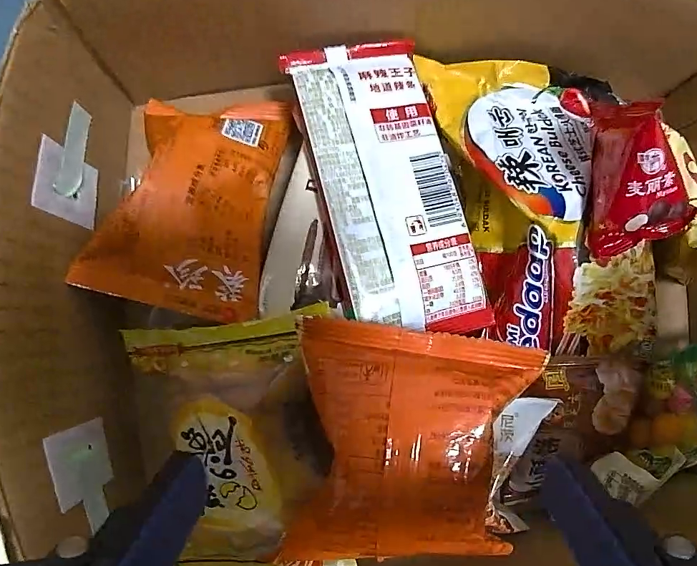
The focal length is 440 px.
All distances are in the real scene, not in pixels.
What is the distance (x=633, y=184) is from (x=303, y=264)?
130mm

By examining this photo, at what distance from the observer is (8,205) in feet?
0.376

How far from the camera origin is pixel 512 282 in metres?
0.164

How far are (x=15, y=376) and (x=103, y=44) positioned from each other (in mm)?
138

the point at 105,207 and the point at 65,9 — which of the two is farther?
the point at 105,207

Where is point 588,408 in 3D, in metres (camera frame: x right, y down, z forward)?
(0.103, 0.052, 0.163)

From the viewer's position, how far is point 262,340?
0.483 ft

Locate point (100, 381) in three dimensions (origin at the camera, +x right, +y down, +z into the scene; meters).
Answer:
(-0.106, 0.039, 0.163)

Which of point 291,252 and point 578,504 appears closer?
point 578,504

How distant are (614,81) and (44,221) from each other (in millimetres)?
284

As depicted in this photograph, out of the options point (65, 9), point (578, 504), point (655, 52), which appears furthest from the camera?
point (655, 52)

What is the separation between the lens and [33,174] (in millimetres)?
127

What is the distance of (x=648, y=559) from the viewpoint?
0.054m

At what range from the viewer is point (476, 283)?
161 mm

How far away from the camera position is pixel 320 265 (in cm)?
16.2

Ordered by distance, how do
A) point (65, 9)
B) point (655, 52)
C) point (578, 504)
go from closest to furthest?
point (578, 504) → point (65, 9) → point (655, 52)

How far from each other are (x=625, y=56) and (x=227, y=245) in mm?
214

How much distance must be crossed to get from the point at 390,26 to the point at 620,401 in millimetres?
195

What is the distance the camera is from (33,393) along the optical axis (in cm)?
12.0

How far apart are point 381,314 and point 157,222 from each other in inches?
3.41

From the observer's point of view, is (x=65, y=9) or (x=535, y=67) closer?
(x=65, y=9)

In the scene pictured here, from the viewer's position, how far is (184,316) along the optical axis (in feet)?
0.505

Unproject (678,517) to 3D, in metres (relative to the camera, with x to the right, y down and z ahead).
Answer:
(0.160, 0.110, 0.145)
